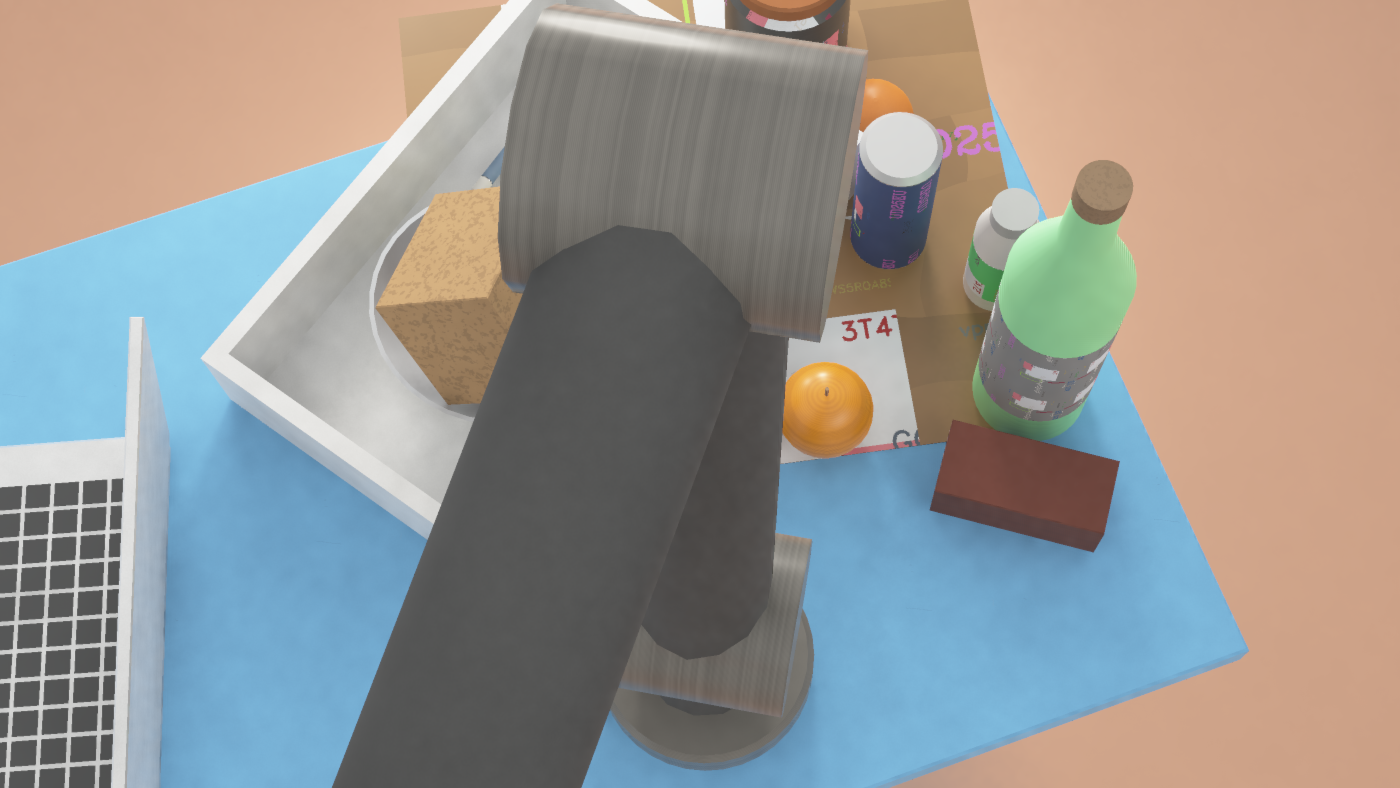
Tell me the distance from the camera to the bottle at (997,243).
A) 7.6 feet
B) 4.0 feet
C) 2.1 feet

B

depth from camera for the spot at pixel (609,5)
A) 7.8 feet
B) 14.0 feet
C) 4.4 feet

C

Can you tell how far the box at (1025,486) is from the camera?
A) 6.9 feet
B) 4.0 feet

B

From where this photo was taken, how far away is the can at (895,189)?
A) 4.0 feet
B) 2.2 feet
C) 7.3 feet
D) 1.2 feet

A

